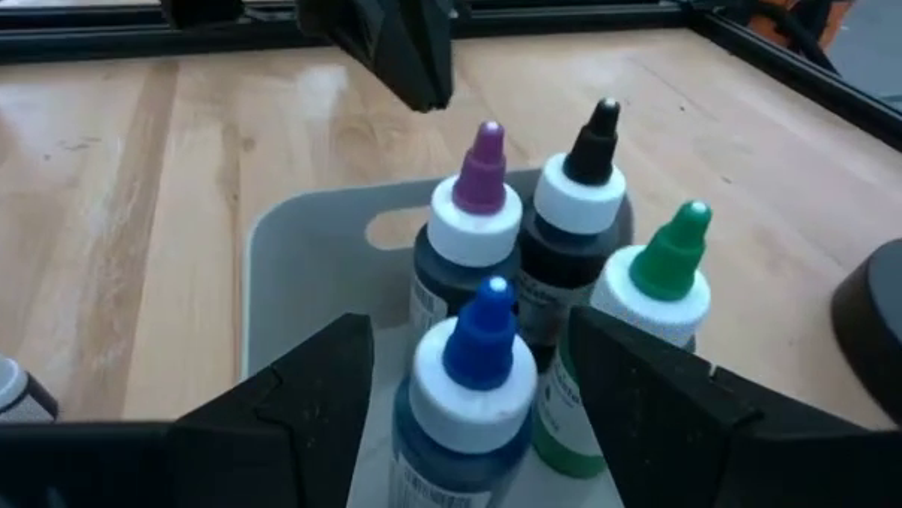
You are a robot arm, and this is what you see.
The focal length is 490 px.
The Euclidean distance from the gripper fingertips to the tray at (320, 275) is 8.5 cm.
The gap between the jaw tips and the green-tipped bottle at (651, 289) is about 4.8 cm.
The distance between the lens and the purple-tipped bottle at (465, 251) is 13.9 cm.
